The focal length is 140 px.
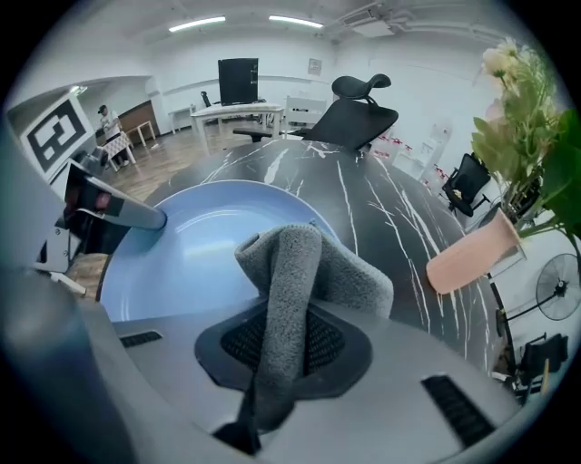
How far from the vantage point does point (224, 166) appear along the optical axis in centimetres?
26.6

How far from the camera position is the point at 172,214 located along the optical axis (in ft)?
0.490

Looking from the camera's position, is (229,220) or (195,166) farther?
(195,166)

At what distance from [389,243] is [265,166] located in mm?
271

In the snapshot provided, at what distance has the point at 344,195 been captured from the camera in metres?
0.234

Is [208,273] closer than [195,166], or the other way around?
[208,273]

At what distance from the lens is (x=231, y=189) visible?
0.171 metres

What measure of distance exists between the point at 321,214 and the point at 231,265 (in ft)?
0.457

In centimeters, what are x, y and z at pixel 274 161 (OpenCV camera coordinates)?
(-3.4, -15.3, 28.8)

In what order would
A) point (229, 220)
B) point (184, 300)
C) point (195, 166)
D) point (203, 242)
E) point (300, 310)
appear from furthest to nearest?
point (195, 166) → point (229, 220) → point (203, 242) → point (184, 300) → point (300, 310)

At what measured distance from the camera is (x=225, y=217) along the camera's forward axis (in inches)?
6.77

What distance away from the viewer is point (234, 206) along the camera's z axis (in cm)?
17.7

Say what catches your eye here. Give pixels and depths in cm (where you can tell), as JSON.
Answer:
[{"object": "blue plate", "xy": [181, 244], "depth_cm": 14.2}, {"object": "pink flower pot", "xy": [471, 257]}, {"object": "grey cloth", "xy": [304, 264], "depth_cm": 8.7}]

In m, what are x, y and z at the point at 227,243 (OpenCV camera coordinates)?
(-0.073, 0.016, 0.151)

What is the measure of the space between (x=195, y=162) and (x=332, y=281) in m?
0.376

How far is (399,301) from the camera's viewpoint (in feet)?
0.415

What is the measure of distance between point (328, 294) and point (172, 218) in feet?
0.672

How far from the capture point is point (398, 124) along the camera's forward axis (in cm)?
183.7
